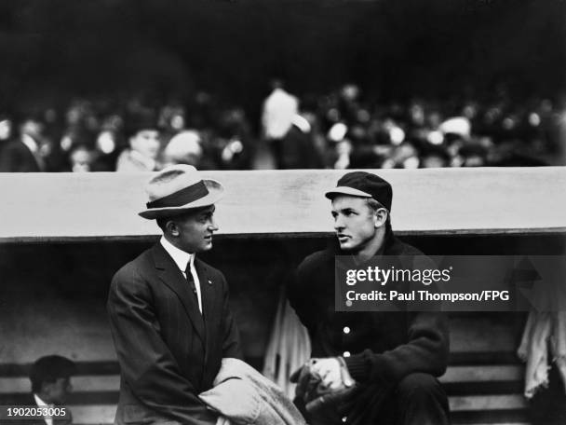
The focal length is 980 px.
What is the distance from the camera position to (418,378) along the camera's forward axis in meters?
3.98

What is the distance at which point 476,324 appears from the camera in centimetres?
437

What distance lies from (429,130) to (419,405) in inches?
153

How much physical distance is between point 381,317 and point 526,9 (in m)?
1.64

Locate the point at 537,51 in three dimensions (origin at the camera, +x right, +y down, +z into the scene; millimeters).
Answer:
(1209, -763, 4671)

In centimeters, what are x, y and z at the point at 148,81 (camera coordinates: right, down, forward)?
(-70, -68, 512)

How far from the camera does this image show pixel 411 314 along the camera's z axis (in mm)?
4078

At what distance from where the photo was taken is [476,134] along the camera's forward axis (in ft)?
24.9

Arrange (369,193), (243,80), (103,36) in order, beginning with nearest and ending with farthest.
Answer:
(369,193) < (103,36) < (243,80)

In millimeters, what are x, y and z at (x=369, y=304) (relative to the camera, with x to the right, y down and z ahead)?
(360, 383, 4109)

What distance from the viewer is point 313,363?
4.11 m

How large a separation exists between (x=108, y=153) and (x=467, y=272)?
2.67 metres

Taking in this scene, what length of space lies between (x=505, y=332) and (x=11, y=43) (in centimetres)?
272

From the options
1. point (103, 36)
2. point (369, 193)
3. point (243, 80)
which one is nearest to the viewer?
point (369, 193)

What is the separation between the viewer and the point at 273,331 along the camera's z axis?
14.4 feet

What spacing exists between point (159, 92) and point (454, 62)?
5.53 feet

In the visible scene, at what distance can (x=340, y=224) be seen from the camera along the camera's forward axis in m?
4.09

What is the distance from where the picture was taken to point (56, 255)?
168 inches

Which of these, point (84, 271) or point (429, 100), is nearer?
point (84, 271)

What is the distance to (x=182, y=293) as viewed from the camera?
155 inches

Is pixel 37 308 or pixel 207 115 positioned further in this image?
pixel 207 115

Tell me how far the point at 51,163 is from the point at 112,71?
4.37 feet
